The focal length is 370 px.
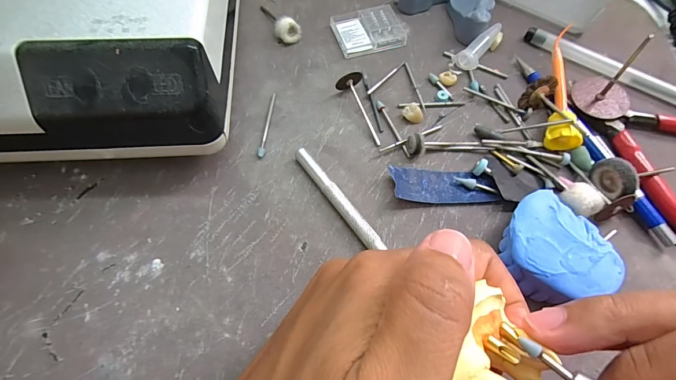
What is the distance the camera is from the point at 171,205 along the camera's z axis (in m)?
0.193

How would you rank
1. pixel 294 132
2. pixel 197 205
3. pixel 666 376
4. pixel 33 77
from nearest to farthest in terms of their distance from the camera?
1. pixel 666 376
2. pixel 33 77
3. pixel 197 205
4. pixel 294 132

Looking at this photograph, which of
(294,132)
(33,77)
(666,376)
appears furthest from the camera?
(294,132)

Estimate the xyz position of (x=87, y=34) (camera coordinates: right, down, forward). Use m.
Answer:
(-0.104, -0.064, 0.152)

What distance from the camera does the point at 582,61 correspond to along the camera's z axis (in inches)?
9.71

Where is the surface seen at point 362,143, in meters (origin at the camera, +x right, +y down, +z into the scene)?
(0.014, -0.028, 0.216)

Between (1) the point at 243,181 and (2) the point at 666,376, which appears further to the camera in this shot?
(1) the point at 243,181

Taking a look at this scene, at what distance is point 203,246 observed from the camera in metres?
0.184

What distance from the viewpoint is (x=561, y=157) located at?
0.208 meters

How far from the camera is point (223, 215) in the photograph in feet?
0.631

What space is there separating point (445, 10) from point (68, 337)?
29.7 centimetres

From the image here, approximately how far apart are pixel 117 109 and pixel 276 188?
0.269 ft

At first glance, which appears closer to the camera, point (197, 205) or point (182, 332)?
point (182, 332)

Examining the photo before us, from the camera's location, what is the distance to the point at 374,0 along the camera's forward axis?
27.0cm

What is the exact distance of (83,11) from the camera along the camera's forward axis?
15.8cm

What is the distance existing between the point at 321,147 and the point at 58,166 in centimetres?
14.3

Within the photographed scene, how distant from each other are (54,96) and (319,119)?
0.418 ft

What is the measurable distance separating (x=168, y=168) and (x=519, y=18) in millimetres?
262

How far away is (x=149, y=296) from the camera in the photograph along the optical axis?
0.566ft

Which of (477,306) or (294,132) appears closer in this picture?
(477,306)

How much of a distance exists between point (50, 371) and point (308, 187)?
14.0cm

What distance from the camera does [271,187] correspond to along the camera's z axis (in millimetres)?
200

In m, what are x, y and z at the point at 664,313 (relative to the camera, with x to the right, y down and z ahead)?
(0.090, 0.034, 0.101)
